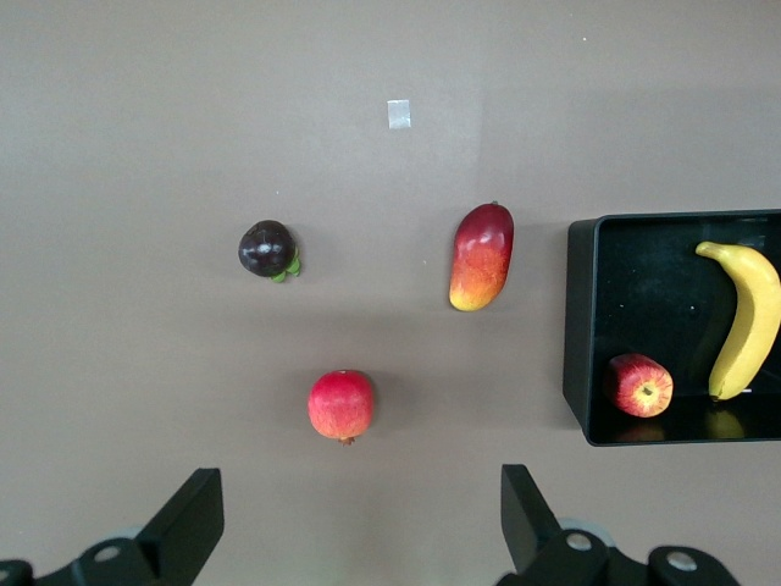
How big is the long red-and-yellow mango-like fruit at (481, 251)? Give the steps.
Actual size ≈ 11.5 cm
Opposite edges: (476, 309), (487, 204)
Size in pixels = √((487 - 476)² + (309 - 204)²) = 106 px
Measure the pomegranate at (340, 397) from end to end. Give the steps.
Actual size ≈ 8.1 cm
Opposite edges: (340, 370), (340, 442)
Size in pixels = 442 - 370 = 72 px
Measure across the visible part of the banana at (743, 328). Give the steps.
Actual size ≈ 16.4 cm
Opposite edges: (736, 245), (749, 383)
Size in pixels = √((749 - 736)² + (383 - 245)²) = 139 px
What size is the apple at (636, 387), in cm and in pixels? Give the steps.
Actual size ≈ 6.8 cm
Opposite edges: (628, 414), (647, 357)
Size in pixels = √((647 - 628)² + (414 - 357)²) = 60 px
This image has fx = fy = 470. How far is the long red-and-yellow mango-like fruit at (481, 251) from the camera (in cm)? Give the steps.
Distance = focal length · actual size / size in pixels = 470 · 11.5 / 106 = 51.0 cm
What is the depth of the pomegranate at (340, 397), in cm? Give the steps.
Distance = focal length · actual size / size in pixels = 470 · 8.1 / 72 = 52.9 cm
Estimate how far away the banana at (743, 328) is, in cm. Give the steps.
Distance = focal length · actual size / size in pixels = 470 · 16.4 / 139 = 55.5 cm
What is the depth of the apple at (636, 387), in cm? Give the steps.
Distance = focal length · actual size / size in pixels = 470 · 6.8 / 60 = 53.3 cm
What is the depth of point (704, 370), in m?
0.580
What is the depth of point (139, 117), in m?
0.524
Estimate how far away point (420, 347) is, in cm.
57.5
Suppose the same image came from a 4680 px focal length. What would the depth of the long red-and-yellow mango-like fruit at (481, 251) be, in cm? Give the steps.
Distance = focal length · actual size / size in pixels = 4680 · 11.5 / 106 = 507.7 cm
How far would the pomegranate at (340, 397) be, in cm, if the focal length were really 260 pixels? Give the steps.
Distance = focal length · actual size / size in pixels = 260 · 8.1 / 72 = 29.2 cm
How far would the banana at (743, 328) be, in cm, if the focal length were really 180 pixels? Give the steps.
Distance = focal length · actual size / size in pixels = 180 · 16.4 / 139 = 21.2 cm
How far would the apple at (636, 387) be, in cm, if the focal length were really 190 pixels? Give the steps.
Distance = focal length · actual size / size in pixels = 190 · 6.8 / 60 = 21.5 cm
